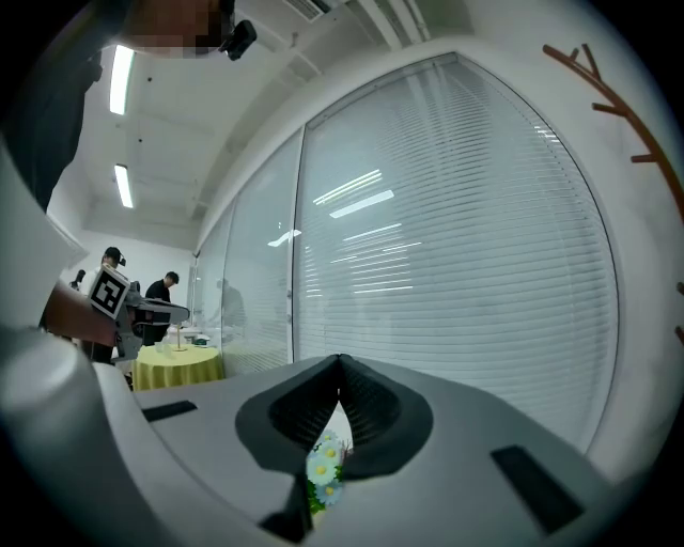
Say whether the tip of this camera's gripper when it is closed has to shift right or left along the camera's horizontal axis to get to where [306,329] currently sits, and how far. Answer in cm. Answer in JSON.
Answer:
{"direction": "left", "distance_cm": 13.0}

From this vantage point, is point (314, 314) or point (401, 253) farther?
point (314, 314)

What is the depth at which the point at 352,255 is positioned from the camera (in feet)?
1.594

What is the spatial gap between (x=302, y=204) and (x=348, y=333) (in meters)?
0.559

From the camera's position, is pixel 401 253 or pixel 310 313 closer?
pixel 401 253

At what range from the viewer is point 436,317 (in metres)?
0.328

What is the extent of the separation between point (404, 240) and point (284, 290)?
0.514 metres

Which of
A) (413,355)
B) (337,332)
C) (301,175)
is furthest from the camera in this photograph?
(301,175)

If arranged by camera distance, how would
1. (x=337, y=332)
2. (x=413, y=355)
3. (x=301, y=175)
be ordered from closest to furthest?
1. (x=413, y=355)
2. (x=337, y=332)
3. (x=301, y=175)

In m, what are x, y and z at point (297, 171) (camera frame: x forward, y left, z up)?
(0.725, 0.230, 0.517)

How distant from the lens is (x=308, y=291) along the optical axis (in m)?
0.587

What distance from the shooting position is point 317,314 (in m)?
0.546

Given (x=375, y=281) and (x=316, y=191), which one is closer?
(x=375, y=281)

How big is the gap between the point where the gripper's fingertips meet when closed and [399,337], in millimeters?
324

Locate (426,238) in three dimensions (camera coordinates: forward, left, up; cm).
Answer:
(35.8, -20.1, 8.3)

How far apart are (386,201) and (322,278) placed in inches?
12.61

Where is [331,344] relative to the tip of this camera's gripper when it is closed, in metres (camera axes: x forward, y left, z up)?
(0.391, 0.029, -0.179)

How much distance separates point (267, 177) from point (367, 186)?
79.9 centimetres

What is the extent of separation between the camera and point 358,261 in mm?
471

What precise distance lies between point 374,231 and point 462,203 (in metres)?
0.237

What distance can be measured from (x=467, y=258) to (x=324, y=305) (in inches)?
16.93

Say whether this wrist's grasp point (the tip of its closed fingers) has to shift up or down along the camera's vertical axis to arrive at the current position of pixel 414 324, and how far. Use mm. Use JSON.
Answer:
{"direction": "down", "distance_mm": 69}

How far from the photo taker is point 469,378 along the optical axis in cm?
26.1

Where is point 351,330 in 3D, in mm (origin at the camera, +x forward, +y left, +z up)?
(460, -24, -170)

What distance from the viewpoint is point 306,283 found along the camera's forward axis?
0.597 meters

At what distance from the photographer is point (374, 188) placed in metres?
0.459

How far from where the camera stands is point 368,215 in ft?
1.522
